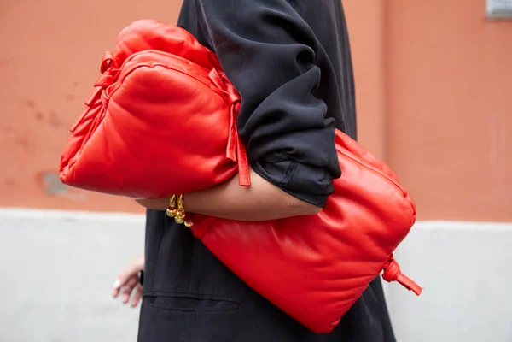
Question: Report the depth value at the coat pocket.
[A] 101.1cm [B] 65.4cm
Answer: A

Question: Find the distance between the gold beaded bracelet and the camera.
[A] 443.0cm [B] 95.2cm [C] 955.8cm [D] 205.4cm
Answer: B

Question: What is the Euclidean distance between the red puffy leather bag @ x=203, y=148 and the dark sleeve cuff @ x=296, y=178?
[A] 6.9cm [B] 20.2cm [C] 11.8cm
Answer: C

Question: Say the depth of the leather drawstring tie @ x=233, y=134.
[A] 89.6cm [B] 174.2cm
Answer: A

